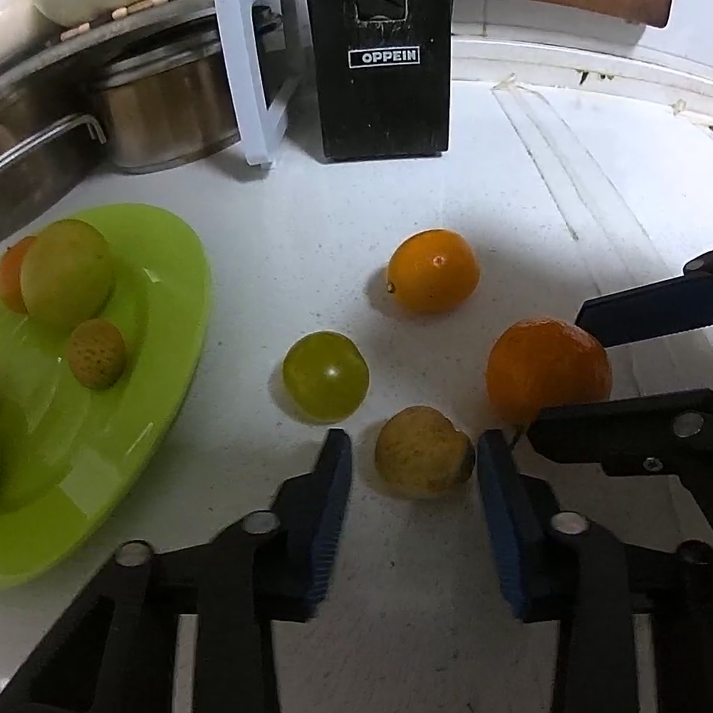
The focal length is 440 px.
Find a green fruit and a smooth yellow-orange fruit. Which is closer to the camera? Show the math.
Green fruit: at (325, 377), depth ≈ 13.4 cm
Smooth yellow-orange fruit: at (434, 271), depth ≈ 16.3 cm
Comparison: 13.4 < 16.3
Closer: green fruit
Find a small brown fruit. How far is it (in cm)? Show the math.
Pixel: (423, 452)
Edge pixels: (418, 406), (427, 499)
Apparent size = sqrt((427 - 418)^2 + (499 - 406)^2) = 93 px
Actual size ≈ 2.7 cm
Depth = focal length * actual size / apparent size = 440 * 2.7 / 93 = 12.8 cm
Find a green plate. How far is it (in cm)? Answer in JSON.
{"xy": [163, 288], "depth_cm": 17.2}
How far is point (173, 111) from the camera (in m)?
0.247
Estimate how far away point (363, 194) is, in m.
0.242
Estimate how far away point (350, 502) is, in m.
0.130
